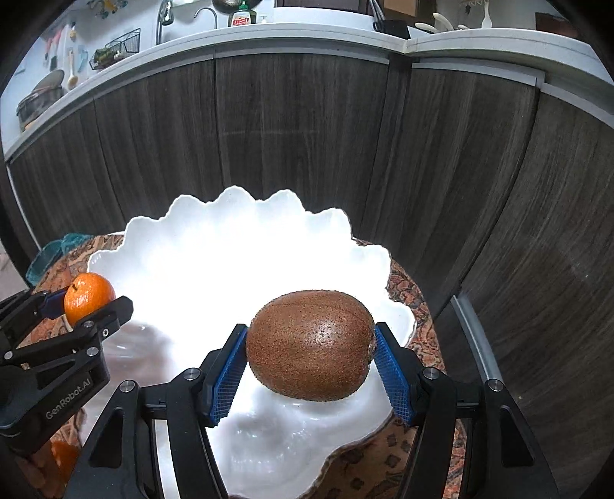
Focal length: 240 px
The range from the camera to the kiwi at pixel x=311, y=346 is 8.8 centimeters.
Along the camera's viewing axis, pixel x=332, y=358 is 8.6 centimeters out.
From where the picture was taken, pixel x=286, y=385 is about 8.9 centimeters away.
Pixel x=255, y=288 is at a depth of 23.0 centimeters.
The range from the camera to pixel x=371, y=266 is 18.4 centimeters.
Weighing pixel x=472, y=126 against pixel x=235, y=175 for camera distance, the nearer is pixel x=472, y=126.
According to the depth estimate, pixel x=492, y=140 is 20.7 centimeters from the camera.
